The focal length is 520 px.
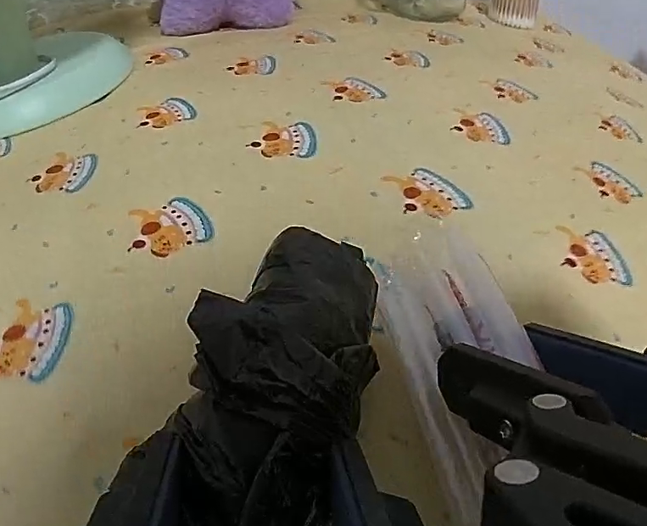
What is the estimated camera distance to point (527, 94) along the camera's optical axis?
340mm

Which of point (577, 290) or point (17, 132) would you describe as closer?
point (577, 290)

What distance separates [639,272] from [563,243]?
4.0 centimetres

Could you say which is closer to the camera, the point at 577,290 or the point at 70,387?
the point at 70,387

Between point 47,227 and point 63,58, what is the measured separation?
0.190 meters

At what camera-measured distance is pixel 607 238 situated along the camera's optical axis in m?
0.221

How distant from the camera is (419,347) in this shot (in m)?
0.149

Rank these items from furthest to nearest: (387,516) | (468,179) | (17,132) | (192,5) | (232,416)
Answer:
1. (192,5)
2. (17,132)
3. (468,179)
4. (232,416)
5. (387,516)

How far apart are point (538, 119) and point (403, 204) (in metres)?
0.148

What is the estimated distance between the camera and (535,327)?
139mm

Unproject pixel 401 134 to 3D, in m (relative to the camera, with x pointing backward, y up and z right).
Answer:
(-0.279, 0.070, 0.044)

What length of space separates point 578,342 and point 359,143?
0.173m

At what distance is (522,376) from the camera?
0.345ft

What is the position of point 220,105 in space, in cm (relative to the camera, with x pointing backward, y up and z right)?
(-30.2, 9.6, -6.0)

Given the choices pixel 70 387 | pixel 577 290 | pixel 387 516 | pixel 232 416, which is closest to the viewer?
pixel 387 516

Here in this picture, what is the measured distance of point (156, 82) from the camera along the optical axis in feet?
1.092

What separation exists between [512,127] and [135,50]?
0.300 m

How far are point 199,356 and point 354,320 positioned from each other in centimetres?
4.7

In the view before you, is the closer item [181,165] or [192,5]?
[181,165]

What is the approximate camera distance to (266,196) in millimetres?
230

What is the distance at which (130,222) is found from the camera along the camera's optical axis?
0.215m

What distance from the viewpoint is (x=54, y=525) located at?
4.55 inches

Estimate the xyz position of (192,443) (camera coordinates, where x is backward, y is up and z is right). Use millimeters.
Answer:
(-105, -39, -28)
